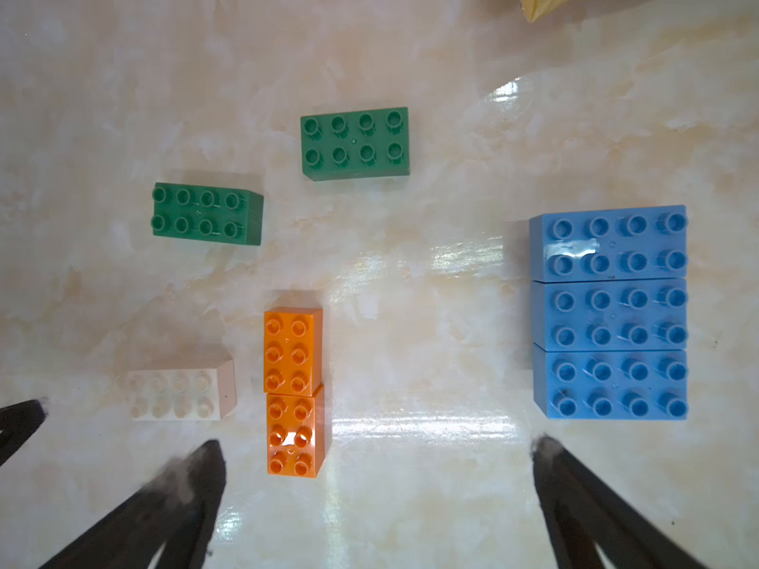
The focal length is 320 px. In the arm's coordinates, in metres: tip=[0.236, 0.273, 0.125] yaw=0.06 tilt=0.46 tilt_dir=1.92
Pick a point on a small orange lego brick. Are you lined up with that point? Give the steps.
Small orange lego brick: at (295, 412)
Spot straight below the gripper: (399, 358)
Offset right in the image ≈ -0.061 m
Offset up in the image ≈ -0.026 m
Image right, in the arm's axes = (cos(yaw), sin(yaw)) = (cos(0.06), sin(0.06)) = (0.998, 0.060)
Image up, in the arm's axes = (-sin(yaw), cos(yaw)) = (-0.060, 0.998)
Move = offset right · image right + offset up · image up = -0.061 · (0.998, 0.060) + (-0.026) · (-0.060, 0.998) = (-0.059, -0.030) m
Target = tip + move = (0.236, 0.273) + (-0.059, -0.030) = (0.177, 0.243) m
Distance to move = √((-0.059)² + (-0.030)²) = 0.066 m
Lined up (within 0.02 m)? 0.066 ≥ 0.02, so no
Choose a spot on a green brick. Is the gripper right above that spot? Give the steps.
Green brick: at (355, 144)
Spot straight below the gripper: (399, 358)
Offset right in the image ≈ -0.026 m
Offset up in the image ≈ 0.123 m
Image right, in the arm's axes = (cos(yaw), sin(yaw)) = (cos(0.06), sin(0.06)) = (0.998, 0.060)
Image up, in the arm's axes = (-sin(yaw), cos(yaw)) = (-0.060, 0.998)
Move = offset right · image right + offset up · image up = -0.026 · (0.998, 0.060) + 0.123 · (-0.060, 0.998) = (-0.033, 0.121) m
Target = tip + move = (0.236, 0.273) + (-0.033, 0.121) = (0.203, 0.394) m
Distance to move = √((-0.033)² + 0.121²) = 0.125 m
Lined up (within 0.02 m)? 0.125 ≥ 0.02, so no
